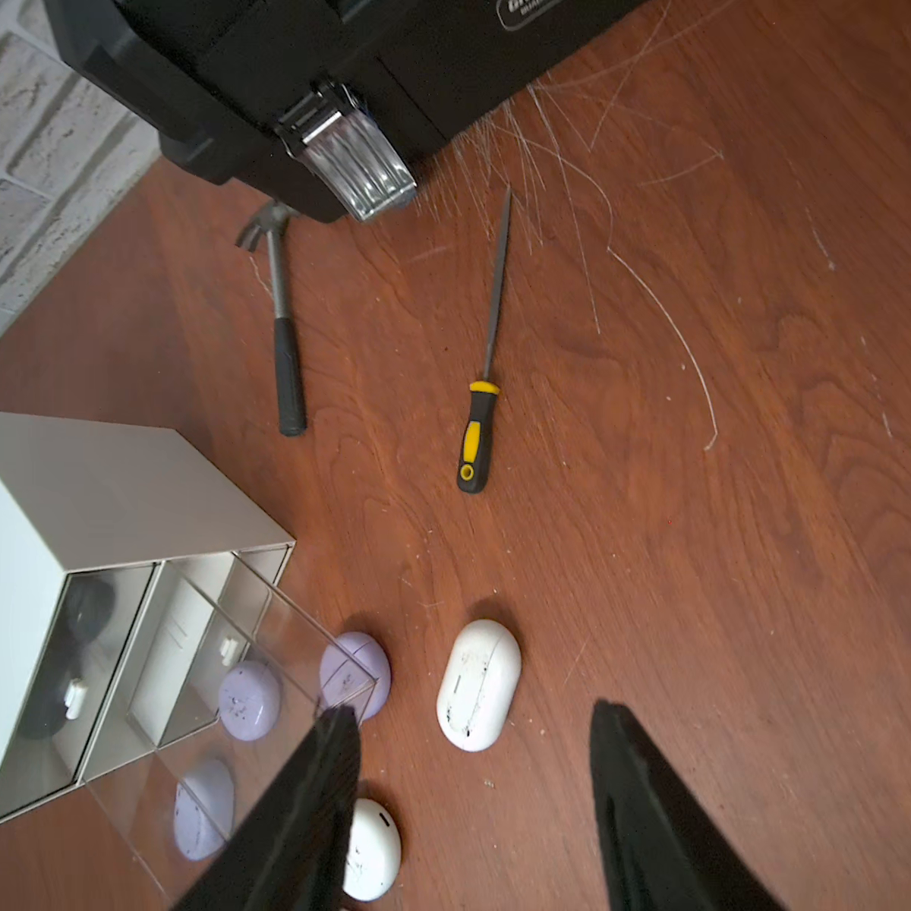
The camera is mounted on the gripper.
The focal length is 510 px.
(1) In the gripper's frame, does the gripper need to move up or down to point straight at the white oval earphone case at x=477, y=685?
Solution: down
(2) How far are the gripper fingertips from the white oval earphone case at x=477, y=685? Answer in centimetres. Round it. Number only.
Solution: 19
